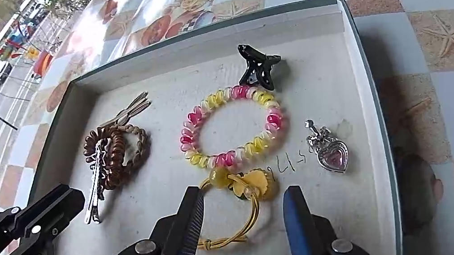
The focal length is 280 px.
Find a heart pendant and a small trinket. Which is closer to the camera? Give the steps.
Heart pendant: pixel (334, 156), depth ≈ 14.9 cm
Small trinket: pixel (260, 63), depth ≈ 18.3 cm
Comparison: 14.9 < 18.3
Closer to the camera: heart pendant
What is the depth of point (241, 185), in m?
0.158
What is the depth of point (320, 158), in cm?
15.3
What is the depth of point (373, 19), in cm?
19.4
